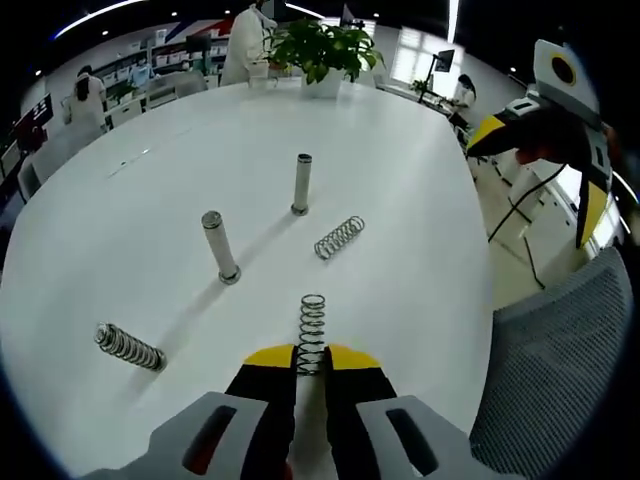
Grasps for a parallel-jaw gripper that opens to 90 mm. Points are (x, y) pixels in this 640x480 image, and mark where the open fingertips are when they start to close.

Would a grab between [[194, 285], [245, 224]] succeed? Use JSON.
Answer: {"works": true}

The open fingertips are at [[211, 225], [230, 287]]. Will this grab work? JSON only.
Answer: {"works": true}

